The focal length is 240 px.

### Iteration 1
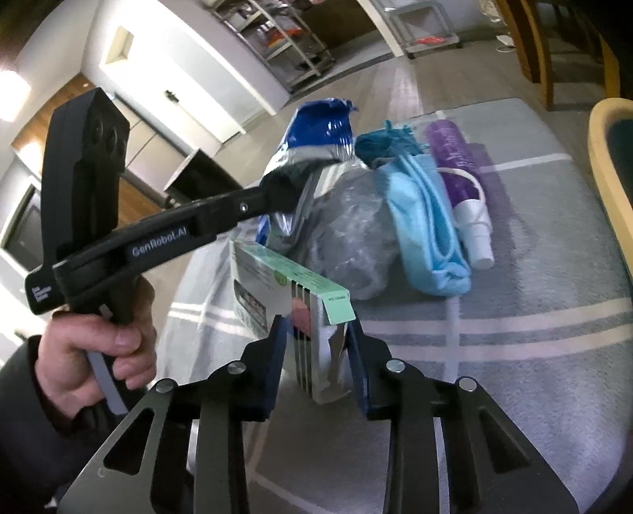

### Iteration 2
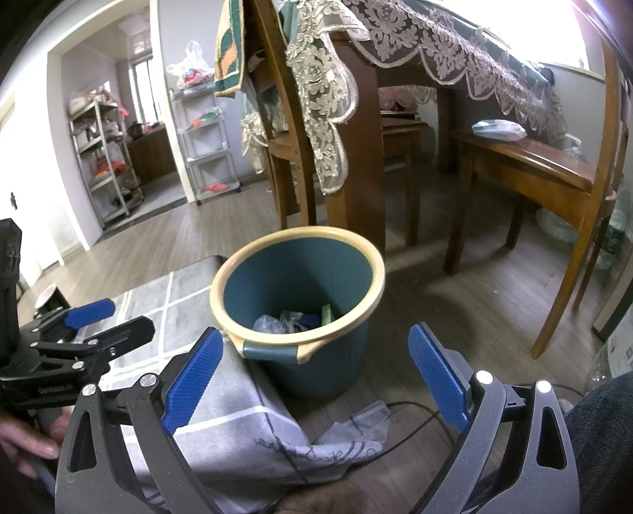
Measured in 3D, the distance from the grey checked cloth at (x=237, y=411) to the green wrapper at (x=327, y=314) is 30.4 cm.
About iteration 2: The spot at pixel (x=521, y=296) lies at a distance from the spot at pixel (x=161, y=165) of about 397.1 cm.
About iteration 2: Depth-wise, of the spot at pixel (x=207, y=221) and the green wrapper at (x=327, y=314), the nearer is the green wrapper at (x=327, y=314).
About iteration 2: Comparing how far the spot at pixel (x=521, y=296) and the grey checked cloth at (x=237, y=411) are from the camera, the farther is the spot at pixel (x=521, y=296).
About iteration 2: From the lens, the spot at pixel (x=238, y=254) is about 41.5 cm away.
